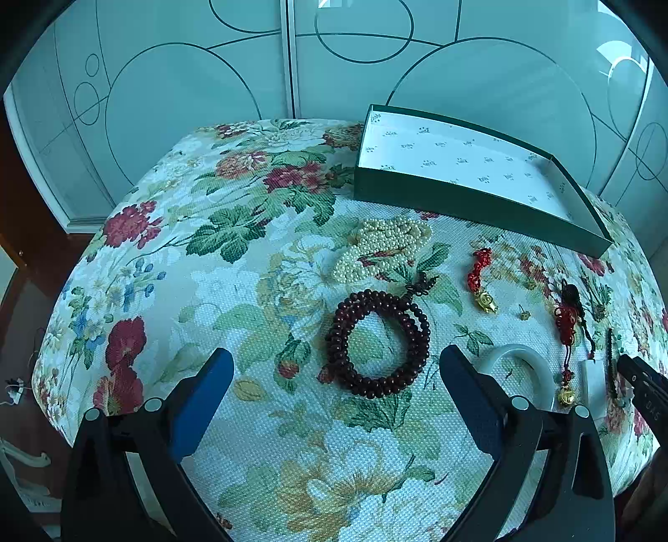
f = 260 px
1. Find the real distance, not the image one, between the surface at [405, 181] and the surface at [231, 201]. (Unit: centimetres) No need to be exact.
17 centimetres.
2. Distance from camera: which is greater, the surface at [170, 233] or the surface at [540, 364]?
The surface at [170, 233].
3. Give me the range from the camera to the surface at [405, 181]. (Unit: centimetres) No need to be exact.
20 centimetres.
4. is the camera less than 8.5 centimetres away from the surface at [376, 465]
No.
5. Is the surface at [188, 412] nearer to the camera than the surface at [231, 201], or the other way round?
The surface at [188, 412].
